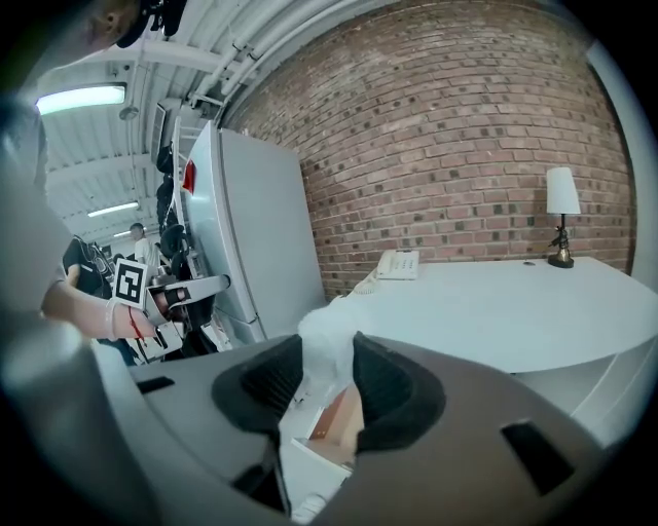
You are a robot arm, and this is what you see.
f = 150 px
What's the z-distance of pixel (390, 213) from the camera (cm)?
72.9
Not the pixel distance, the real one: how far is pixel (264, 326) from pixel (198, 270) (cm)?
60.4
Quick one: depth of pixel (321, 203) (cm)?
92.5
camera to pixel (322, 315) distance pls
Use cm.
11.3
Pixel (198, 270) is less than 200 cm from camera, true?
yes
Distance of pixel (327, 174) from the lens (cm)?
84.7
